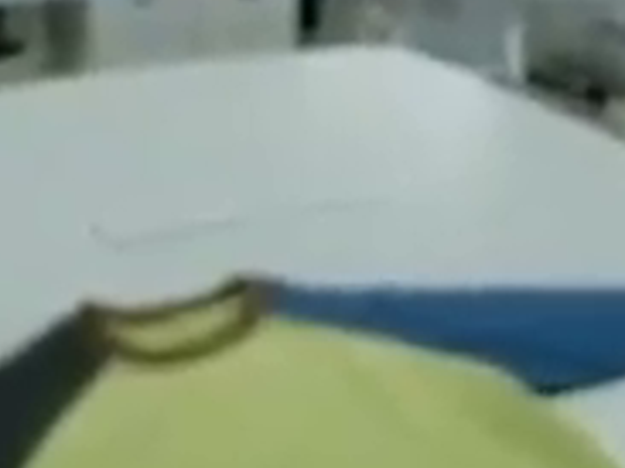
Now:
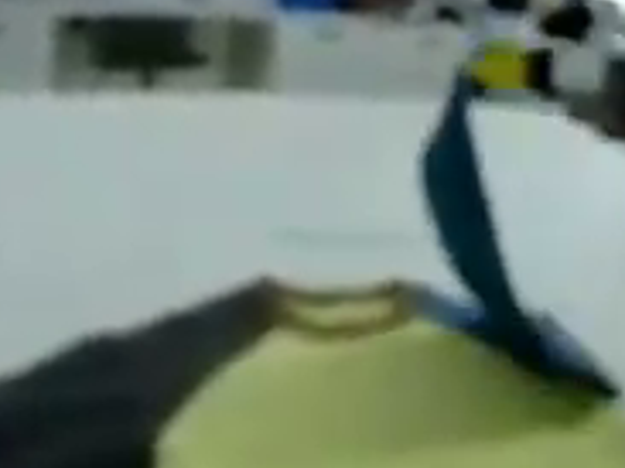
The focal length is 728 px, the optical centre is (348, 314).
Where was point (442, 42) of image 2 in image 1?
out of view
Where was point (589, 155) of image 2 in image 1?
[428, 88]
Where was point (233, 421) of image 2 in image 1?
out of view
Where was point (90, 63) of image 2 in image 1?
out of view
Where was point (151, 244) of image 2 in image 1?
out of view
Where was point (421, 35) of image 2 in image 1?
out of view
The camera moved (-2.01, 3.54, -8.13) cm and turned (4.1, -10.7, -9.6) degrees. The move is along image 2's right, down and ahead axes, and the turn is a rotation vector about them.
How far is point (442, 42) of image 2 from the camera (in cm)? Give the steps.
Match in image 1: out of view, so can't triangulate
Depth ≈ 264.2 cm
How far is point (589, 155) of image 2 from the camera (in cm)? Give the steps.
Match in image 1: (428, 88)
Lens distortion: too large to triangulate
Depth ≈ 118.4 cm
